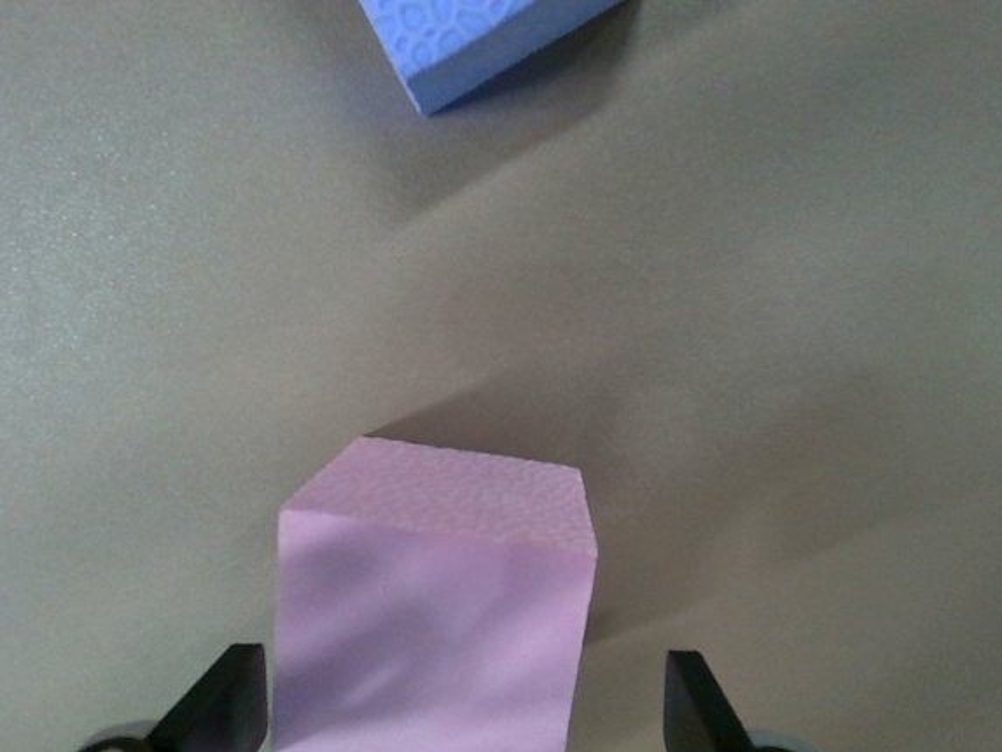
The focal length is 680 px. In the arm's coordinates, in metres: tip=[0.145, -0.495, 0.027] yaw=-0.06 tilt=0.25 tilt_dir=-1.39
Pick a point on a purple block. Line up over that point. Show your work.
Purple block: pixel (439, 567)
Spot straight below the gripper: (466, 683)
Gap right in the image ~ -0.003 m
Gap up in the image ~ 0.049 m
Image right, in the arm's axes = (cos(yaw), sin(yaw)) = (cos(-0.06), sin(-0.06)) = (0.998, -0.060)
Image up, in the arm's axes = (-sin(yaw), cos(yaw)) = (0.060, 0.998)
Move = gap right * image right + gap up * image up = -0.003 * (0.998, -0.060) + 0.049 * (0.060, 0.998) = (0.000, 0.049) m
Goal = tip + move = (0.145, -0.495) + (0.000, 0.049) = (0.145, -0.446) m
Distance to move = sqrt(0.000**2 + 0.049**2) = 0.049 m
Lined up already (within 0.02 m)? 0.049 >= 0.02, so no
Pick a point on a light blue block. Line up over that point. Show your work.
Light blue block: pixel (446, 44)
Spot straight below the gripper: (466, 683)
Gap right in the image ~ 0.002 m
Gap up in the image ~ 0.133 m
Image right, in the arm's axes = (cos(yaw), sin(yaw)) = (cos(-0.06), sin(-0.06)) = (0.998, -0.060)
Image up, in the arm's axes = (-sin(yaw), cos(yaw)) = (0.060, 0.998)
Move = gap right * image right + gap up * image up = 0.002 * (0.998, -0.060) + 0.133 * (0.060, 0.998) = (0.010, 0.133) m
Goal = tip + move = (0.145, -0.495) + (0.010, 0.133) = (0.155, -0.362) m
Distance to move = sqrt(0.010**2 + 0.133**2) = 0.133 m
Lined up already (within 0.02 m)? 0.133 >= 0.02, so no
